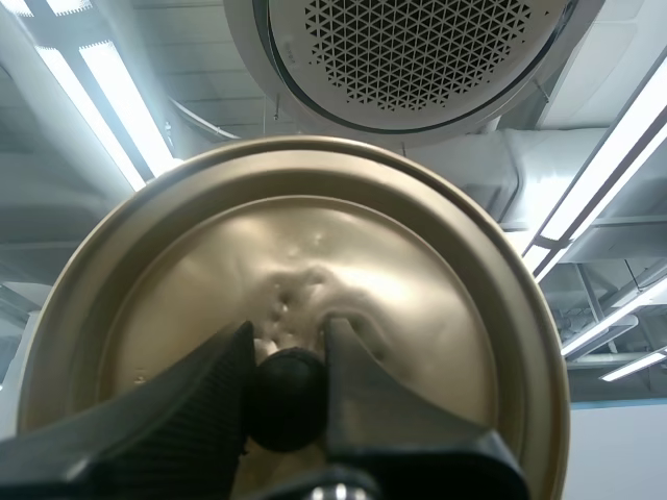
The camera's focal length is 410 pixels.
Tell me the distance between the camera and the spot at pixel (650,156).
[1] 1.12 m
[2] 1.95 m
[3] 3.38 m
[4] 0.65 m
[2]

how far between the spot at pixel (573,143) and the spot at pixel (344,59)
[1] 0.79 m
[2] 1.64 m
[3] 7.17 m
[4] 3.43 m
[2]

Next: the spot at pixel (46,148) or the spot at pixel (344,59), which is closer to the camera?
[1] the spot at pixel (344,59)
[2] the spot at pixel (46,148)
[1]

